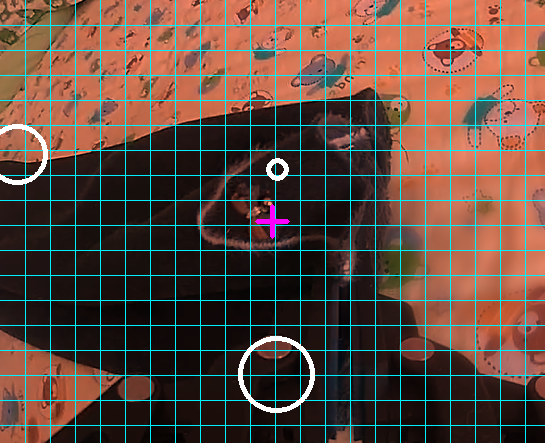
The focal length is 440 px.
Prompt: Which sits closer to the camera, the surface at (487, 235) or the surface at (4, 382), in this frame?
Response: the surface at (487, 235)

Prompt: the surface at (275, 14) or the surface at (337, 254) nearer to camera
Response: the surface at (337, 254)

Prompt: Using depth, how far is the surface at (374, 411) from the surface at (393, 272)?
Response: approximately 0.086 m

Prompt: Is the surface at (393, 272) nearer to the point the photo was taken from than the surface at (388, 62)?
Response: yes

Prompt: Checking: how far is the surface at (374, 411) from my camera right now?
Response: approximately 0.070 m

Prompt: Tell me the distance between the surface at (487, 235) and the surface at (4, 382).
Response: approximately 0.289 m

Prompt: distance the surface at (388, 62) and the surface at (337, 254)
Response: approximately 0.139 m

